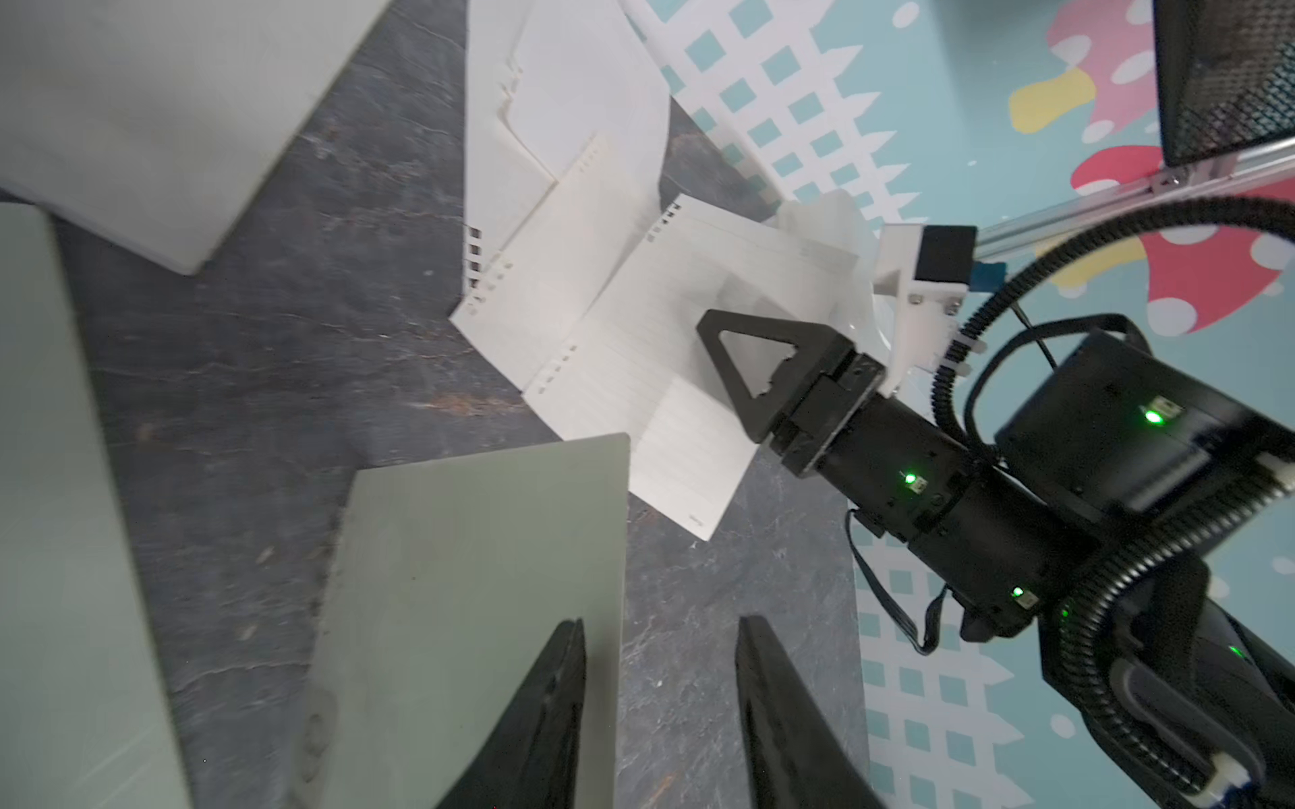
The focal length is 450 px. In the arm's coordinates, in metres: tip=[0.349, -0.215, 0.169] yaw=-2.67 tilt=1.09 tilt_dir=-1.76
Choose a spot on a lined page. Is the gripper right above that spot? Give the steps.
Lined page: pixel (631, 377)
Where the gripper would land: (624, 643)
Gap right in the image ≈ 0.125 m
Gap up in the image ≈ 0.118 m
Image right, in the arm's axes = (cos(yaw), sin(yaw)) = (cos(-2.67), sin(-2.67)) = (-0.891, -0.454)
Image up, in the arm's axes = (-sin(yaw), cos(yaw)) = (0.454, -0.891)
Move = gap right * image right + gap up * image up = 0.125 * (-0.891, -0.454) + 0.118 * (0.454, -0.891) = (-0.058, -0.162) m
Goal = tip + move = (0.349, -0.215) + (-0.058, -0.162) = (0.291, -0.377) m
Length of the move = sqrt((-0.058)^2 + (-0.162)^2) = 0.172 m
Lined up (within 0.02 m)? 0.172 >= 0.02, so no
